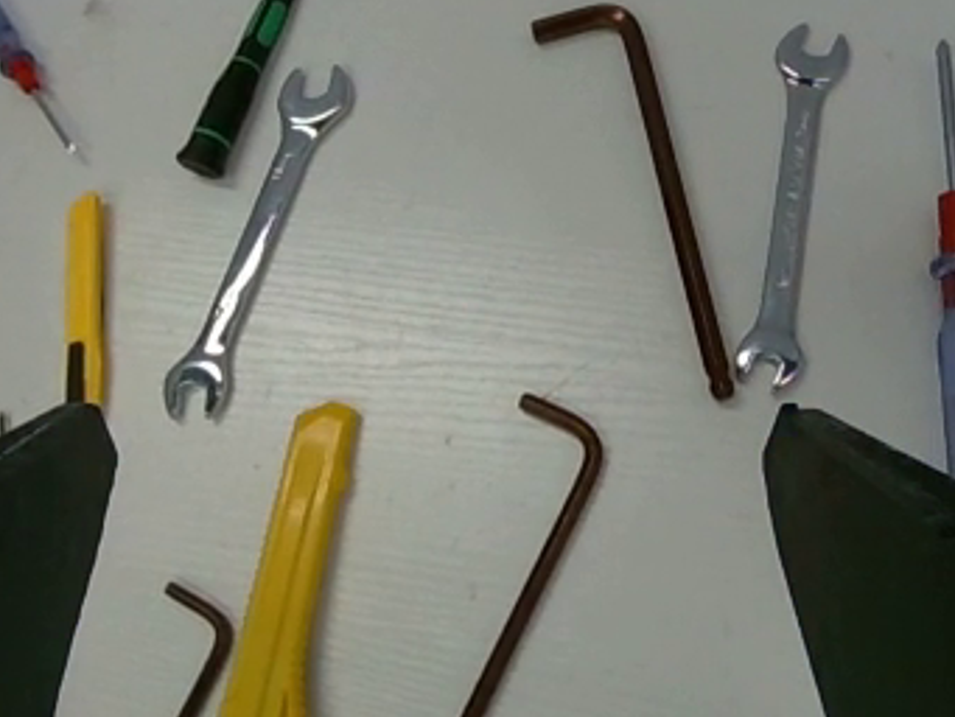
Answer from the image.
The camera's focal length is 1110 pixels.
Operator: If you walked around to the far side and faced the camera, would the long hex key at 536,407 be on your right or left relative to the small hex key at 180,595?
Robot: Left
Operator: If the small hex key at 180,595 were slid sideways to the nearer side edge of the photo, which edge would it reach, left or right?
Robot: Left
